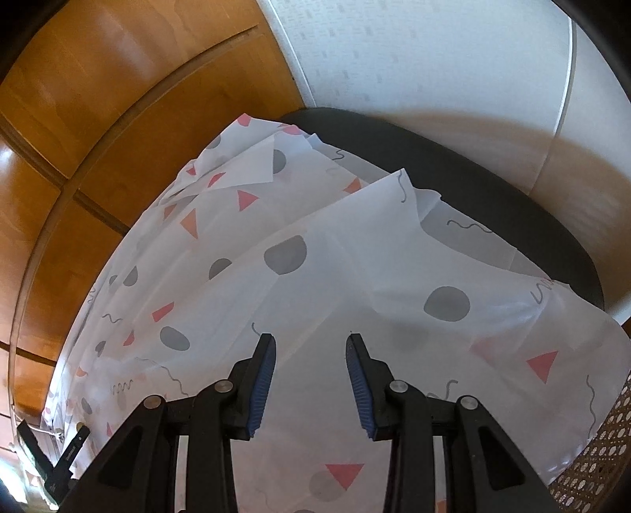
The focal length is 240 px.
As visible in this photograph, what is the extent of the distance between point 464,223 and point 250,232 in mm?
211

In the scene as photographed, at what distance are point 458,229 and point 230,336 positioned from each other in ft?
0.72

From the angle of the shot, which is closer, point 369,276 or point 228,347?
point 369,276

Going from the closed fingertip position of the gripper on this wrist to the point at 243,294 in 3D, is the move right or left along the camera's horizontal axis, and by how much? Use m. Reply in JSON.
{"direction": "left", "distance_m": 0.050}

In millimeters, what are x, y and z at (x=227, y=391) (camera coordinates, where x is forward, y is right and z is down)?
(70, -27, 38)

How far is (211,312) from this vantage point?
0.596 ft

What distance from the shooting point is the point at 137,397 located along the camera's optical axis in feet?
0.71

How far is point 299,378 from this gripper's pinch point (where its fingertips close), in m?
0.06

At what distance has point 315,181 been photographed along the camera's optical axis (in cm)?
24.8

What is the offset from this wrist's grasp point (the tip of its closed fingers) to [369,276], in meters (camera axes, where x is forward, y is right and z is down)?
(0.022, 0.037, -0.036)

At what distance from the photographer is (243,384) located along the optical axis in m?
0.08

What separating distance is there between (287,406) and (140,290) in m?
0.22

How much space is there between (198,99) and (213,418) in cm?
39.2

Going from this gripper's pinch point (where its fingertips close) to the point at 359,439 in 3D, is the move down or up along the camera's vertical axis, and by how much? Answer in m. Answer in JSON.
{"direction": "down", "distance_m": 0.081}

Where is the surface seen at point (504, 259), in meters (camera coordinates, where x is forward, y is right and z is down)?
(0.157, 0.165, -0.014)

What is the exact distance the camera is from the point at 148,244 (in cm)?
30.0

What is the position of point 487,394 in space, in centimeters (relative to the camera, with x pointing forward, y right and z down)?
(12.3, 12.7, 8.5)

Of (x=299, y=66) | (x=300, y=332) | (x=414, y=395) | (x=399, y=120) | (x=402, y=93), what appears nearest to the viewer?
(x=414, y=395)

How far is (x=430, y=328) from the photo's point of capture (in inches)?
6.07

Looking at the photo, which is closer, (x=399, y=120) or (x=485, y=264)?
(x=485, y=264)

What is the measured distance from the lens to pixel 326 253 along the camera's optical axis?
157 mm

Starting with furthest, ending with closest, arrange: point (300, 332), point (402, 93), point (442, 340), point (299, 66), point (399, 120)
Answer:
point (299, 66), point (399, 120), point (402, 93), point (300, 332), point (442, 340)

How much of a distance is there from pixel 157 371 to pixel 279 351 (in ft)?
0.51

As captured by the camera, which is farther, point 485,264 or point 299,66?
point 299,66

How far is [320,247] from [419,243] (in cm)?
8.9

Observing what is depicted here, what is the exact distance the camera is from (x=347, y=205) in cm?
15.4

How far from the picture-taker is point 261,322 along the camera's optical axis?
184 mm
